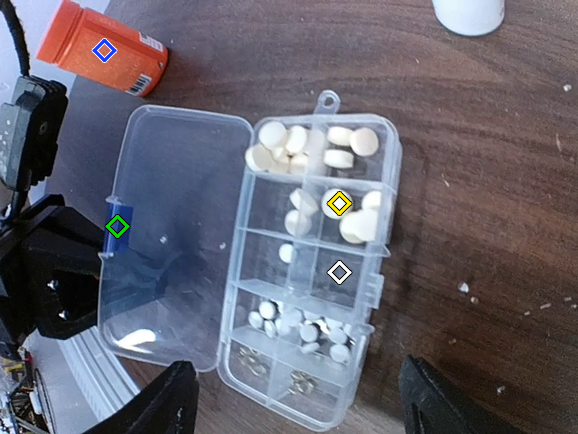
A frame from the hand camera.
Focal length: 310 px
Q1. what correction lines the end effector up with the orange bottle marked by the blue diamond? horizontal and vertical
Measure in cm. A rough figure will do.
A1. left by 14 and up by 13

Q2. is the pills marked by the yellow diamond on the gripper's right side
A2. yes

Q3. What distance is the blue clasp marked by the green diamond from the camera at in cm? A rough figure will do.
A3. 13

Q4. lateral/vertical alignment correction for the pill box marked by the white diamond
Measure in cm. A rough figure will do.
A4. right by 2 and up by 2

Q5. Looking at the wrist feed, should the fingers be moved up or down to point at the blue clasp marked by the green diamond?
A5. up

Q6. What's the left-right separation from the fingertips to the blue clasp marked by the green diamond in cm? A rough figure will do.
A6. left by 8

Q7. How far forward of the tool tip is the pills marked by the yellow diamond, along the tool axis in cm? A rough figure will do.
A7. 5

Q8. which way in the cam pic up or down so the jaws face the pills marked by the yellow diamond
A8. up

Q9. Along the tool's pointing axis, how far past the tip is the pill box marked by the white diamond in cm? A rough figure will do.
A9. 4

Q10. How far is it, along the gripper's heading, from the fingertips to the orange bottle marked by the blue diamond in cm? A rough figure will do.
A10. 15

